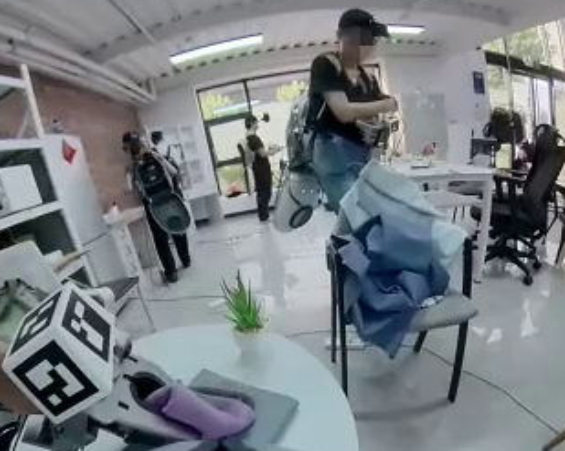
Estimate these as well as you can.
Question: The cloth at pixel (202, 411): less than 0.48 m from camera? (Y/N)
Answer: Y

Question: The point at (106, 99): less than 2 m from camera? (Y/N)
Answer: N

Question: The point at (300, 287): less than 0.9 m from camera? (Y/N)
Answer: N

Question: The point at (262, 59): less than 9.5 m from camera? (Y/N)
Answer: Y

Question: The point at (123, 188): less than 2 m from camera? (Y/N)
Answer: N

